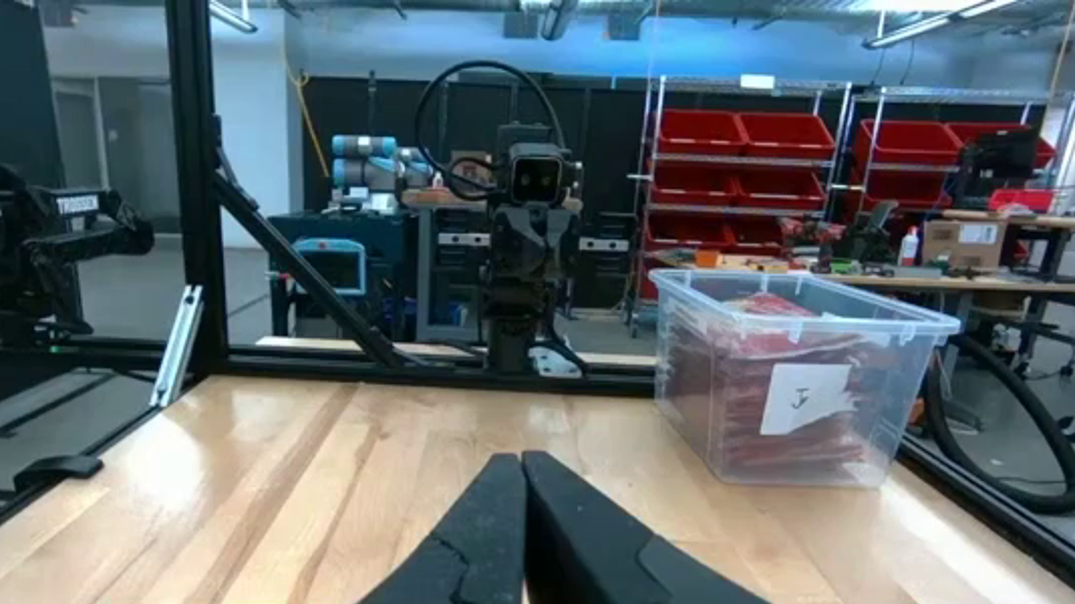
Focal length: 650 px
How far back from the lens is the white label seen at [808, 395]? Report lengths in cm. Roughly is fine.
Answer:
51 cm
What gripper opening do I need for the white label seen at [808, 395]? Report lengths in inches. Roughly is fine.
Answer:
3 in
